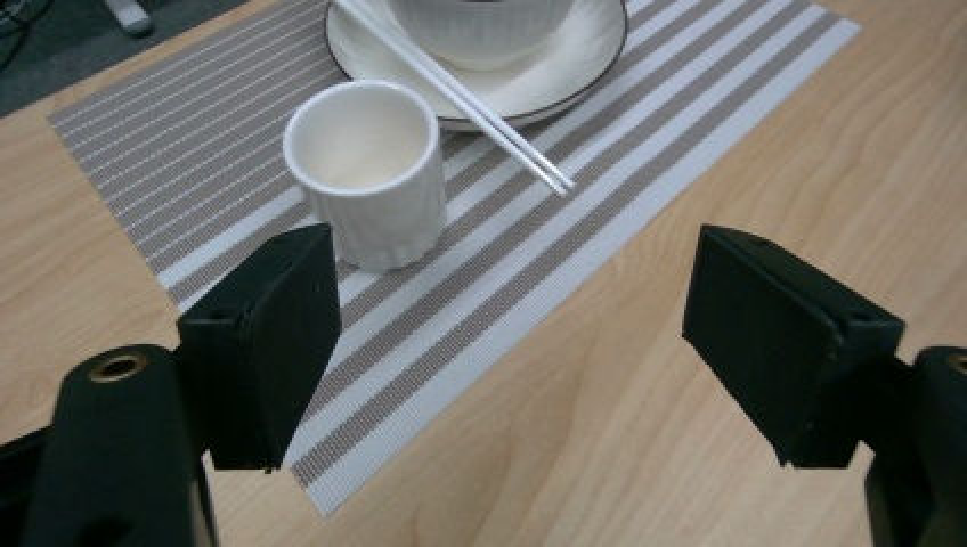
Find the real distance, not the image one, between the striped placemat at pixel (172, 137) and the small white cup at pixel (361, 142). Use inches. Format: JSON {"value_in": 5.6}
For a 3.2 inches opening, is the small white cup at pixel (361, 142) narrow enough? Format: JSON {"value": true}
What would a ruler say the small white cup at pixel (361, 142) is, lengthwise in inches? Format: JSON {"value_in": 3.3}
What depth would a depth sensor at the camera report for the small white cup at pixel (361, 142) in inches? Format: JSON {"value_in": 9.4}
